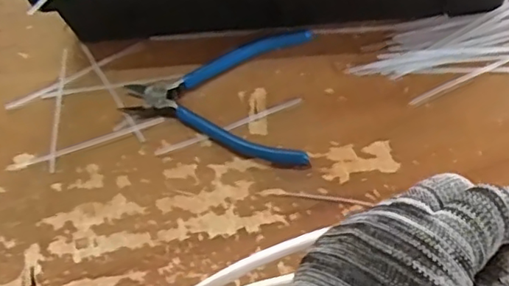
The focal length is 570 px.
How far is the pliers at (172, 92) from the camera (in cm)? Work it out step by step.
Edge pixels: (122, 111), (311, 33)
Real size across the line of sight ≈ 15.5 cm
Size in the image = √((311 - 122)² + (111 - 33)²) = 204 px
Distance = focal length × real size / size in the image = 570 × 15.5 / 204 = 43.3 cm
